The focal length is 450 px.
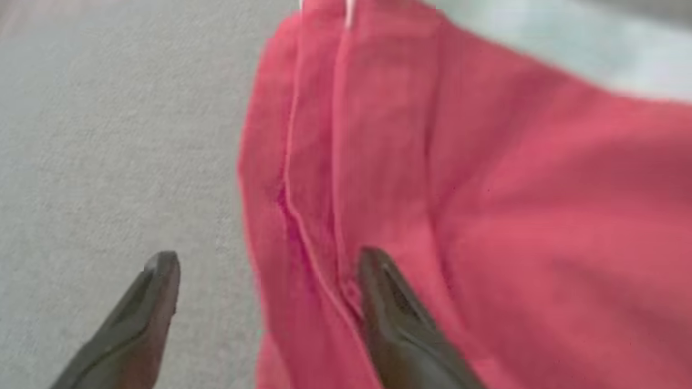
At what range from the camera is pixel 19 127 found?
318 mm

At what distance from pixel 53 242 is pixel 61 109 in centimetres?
11.5

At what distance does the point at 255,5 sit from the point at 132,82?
0.093 metres

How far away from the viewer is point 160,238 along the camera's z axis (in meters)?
0.203

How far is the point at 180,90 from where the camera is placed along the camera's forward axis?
24.7 centimetres

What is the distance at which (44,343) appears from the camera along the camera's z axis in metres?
0.208

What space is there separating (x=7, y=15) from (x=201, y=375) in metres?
1.805

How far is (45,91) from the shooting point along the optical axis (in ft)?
1.063

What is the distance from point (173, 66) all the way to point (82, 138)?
0.078 metres

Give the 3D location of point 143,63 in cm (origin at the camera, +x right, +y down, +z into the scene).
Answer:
(-13.1, -8.6, 28.0)

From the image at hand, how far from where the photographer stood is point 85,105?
0.287 metres

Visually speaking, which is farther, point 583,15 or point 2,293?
point 2,293

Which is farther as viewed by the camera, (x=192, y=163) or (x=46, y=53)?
(x=46, y=53)

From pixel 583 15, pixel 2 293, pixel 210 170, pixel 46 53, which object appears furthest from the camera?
pixel 46 53

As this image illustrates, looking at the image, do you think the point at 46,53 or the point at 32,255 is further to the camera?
the point at 46,53

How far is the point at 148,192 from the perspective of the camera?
0.725ft

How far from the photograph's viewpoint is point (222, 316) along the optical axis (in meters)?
0.173

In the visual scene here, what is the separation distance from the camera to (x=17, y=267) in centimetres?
24.3

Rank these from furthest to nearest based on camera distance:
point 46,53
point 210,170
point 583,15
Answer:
point 46,53 > point 210,170 > point 583,15

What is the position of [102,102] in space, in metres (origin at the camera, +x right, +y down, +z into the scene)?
(-0.160, -0.062, 0.279)

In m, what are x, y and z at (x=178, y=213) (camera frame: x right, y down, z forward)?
(-0.080, 0.009, 0.206)

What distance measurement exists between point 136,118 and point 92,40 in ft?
0.425

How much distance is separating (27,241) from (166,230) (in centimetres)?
12.1
